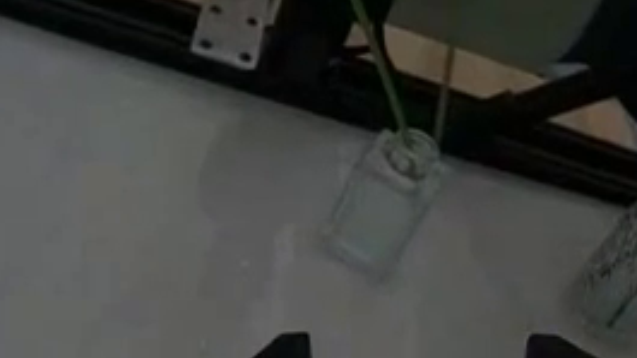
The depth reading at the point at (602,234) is 25.0 in.
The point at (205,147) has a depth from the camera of 21.6 in.
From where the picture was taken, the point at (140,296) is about 17.2 in away.
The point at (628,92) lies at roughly 23.4 in from the camera.
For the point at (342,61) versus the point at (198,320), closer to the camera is the point at (198,320).
